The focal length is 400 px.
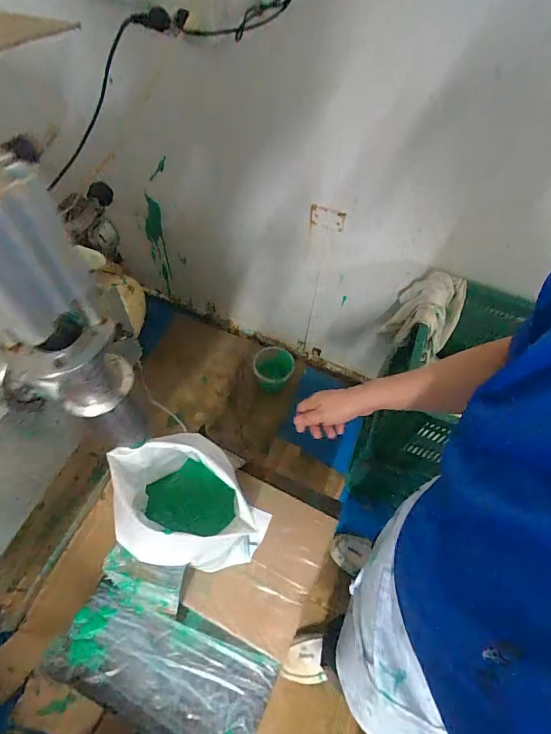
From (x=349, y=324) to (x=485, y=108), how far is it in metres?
0.664

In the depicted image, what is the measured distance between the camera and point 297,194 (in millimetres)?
1100

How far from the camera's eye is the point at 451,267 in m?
1.055

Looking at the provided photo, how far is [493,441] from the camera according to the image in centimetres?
28.5

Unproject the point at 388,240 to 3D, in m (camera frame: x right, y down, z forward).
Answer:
(0.272, -0.307, 0.973)

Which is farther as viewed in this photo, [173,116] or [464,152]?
[173,116]

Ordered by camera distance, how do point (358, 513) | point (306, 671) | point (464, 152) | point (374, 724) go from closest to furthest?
point (374, 724) → point (464, 152) → point (306, 671) → point (358, 513)

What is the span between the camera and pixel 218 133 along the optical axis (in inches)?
40.48

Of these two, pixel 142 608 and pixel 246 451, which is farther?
pixel 246 451

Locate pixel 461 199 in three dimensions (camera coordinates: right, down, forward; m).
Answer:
(0.418, -0.378, 0.907)

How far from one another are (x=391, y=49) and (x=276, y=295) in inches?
33.61

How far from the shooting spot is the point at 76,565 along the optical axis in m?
0.929

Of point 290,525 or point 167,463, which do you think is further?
point 290,525

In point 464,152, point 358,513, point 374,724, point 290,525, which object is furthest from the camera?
point 358,513

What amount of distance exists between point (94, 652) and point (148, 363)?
1.087 m

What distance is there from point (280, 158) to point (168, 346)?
0.860 metres

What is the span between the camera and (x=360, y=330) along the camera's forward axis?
1.297 metres

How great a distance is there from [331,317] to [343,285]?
12.6 cm

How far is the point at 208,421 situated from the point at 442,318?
85.4cm

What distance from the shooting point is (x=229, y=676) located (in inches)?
22.95

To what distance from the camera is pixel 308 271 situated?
121.1 cm

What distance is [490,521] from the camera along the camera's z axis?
25.7 centimetres

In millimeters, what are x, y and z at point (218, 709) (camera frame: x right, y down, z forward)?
(-80, 478, 563)
